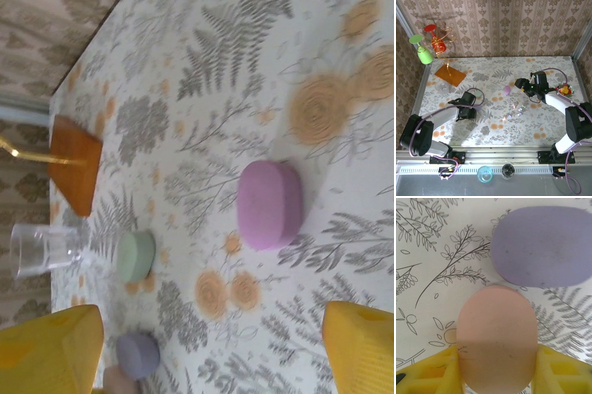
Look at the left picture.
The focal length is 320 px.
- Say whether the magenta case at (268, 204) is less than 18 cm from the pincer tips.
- Yes
